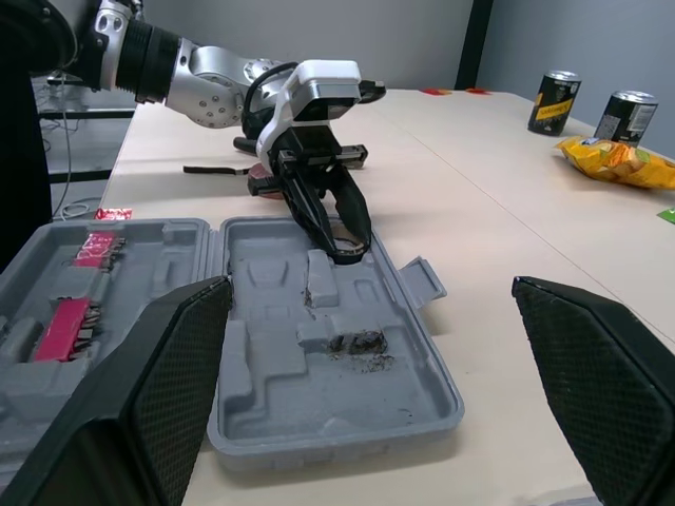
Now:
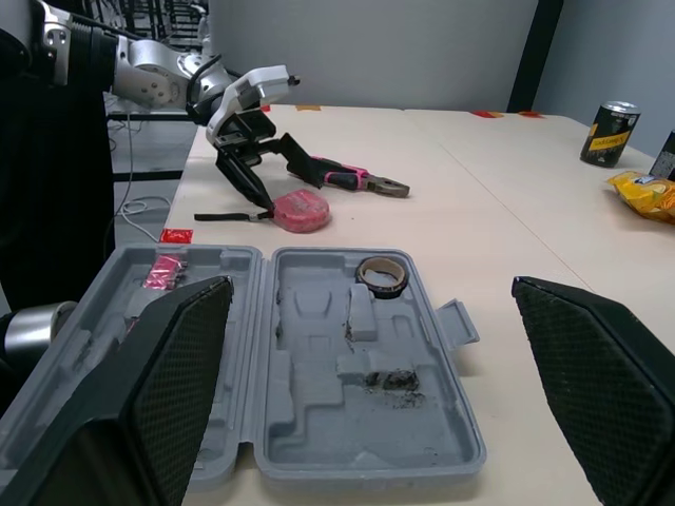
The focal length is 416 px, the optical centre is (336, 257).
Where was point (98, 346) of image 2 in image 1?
[17, 332]
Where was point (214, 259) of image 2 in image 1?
[156, 235]
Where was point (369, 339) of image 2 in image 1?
[331, 305]
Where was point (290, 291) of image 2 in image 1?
[242, 262]
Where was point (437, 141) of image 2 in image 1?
[388, 117]
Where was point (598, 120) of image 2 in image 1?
[543, 89]
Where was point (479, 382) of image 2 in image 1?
[450, 338]
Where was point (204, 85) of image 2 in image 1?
moved
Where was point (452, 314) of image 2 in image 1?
[417, 272]
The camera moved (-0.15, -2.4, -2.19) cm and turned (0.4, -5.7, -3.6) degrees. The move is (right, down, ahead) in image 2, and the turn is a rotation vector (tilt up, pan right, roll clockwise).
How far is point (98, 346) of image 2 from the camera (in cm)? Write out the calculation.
Same point in image 1: (17, 332)
Lens distortion: small
Without the rotation = (17, 332) rotated by (-0.4, 5.7, 3.6) degrees = (74, 312)
Disparity in y = 312 - 346 = -34 px
Pixels from centre = 312 - 257 = 55 px
Depth = (focal length × move down - pixels from centre × move ahead) / disparity = (416 × (-2.4) - 55 × (-2.19)) / (-34) = (-998.4 - (-120.45)) / (-34) = -877.95 / (-34) = 25.8 cm
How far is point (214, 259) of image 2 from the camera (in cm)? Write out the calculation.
Same point in image 1: (156, 235)
Lens distortion: small
Without the rotation = (156, 235) rotated by (-0.4, 5.7, 3.6) degrees = (205, 229)
Disparity in y = 229 - 259 = -30 px
Pixels from centre = 229 - 257 = -28 px
Depth = (focal length × move down - pixels from centre × move ahead) / disparity = (416 × (-2.4) - (-28) × (-2.19)) / (-30) = (-998.4 - 61.32) / (-30) = -1059.72 / (-30) = 35.3 cm
